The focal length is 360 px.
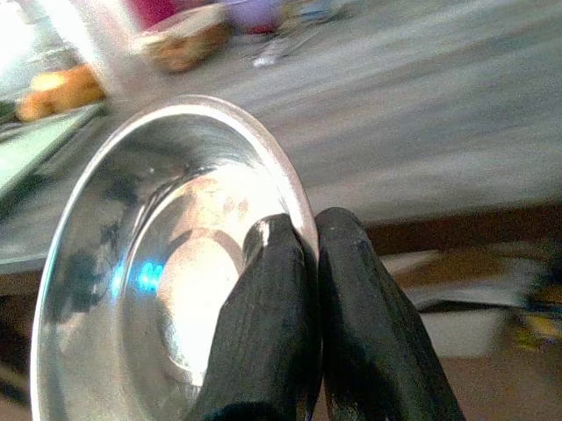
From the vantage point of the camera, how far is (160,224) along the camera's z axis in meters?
0.17

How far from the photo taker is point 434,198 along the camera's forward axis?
0.668 feet

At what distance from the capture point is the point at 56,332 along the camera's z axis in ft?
0.51

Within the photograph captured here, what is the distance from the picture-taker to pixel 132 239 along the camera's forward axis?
0.17 metres

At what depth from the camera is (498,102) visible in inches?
9.71

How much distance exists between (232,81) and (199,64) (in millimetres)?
143

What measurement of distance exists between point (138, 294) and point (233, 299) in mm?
116

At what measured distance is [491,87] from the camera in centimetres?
26.4

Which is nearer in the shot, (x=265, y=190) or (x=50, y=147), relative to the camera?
(x=265, y=190)

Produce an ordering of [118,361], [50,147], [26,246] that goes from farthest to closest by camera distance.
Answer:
[50,147], [26,246], [118,361]

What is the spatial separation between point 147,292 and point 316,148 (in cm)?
17.0

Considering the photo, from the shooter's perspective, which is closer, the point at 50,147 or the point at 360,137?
the point at 360,137

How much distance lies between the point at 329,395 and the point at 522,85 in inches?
10.87

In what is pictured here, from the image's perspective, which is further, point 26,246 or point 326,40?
point 326,40

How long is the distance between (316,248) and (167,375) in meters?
0.10

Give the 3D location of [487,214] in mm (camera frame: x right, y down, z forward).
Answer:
(115, 5, 196)

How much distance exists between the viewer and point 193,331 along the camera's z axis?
0.14 metres

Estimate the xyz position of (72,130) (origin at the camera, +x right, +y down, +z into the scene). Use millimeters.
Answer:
(-295, -108, 505)

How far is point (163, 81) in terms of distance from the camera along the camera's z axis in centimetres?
53.2

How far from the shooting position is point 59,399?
144 mm

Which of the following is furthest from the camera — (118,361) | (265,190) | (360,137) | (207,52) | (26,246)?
(207,52)

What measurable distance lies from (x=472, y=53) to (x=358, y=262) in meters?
0.32

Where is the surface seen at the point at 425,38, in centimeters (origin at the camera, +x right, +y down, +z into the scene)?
(15.4, -17.8, 37.5)
